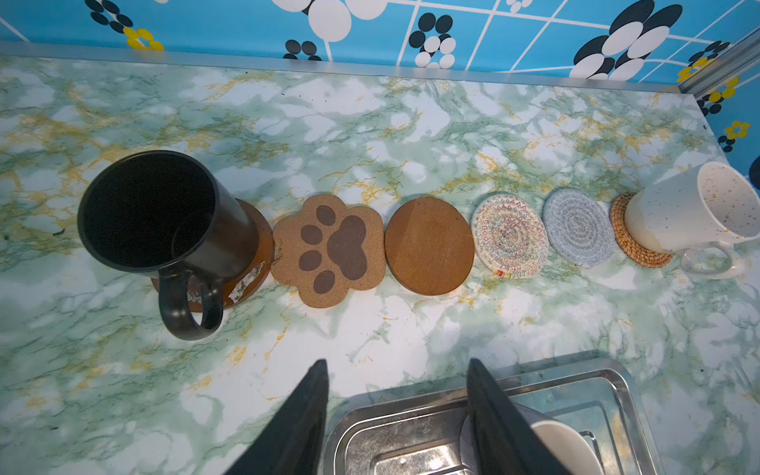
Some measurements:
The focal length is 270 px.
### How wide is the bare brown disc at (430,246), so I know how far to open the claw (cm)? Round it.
Around 11 centimetres.

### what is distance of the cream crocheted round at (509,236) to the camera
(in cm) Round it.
Around 34 centimetres.

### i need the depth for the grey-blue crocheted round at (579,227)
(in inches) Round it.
Around 14 inches.

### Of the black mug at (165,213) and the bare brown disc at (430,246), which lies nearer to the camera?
The black mug.

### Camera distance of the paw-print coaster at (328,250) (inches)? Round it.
Around 12 inches.

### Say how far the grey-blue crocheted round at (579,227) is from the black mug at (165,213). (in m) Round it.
Around 0.47 metres.

